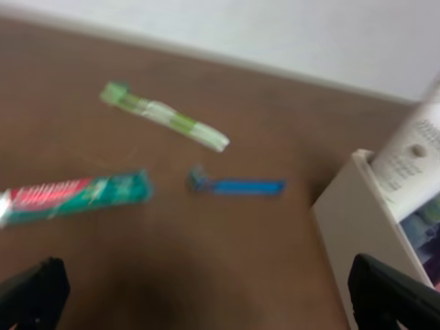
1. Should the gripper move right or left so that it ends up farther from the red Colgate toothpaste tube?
Right
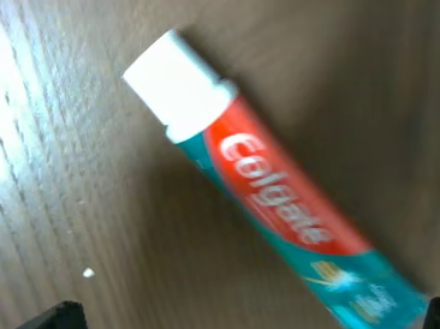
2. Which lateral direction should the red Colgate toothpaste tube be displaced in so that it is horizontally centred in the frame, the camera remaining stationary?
Left
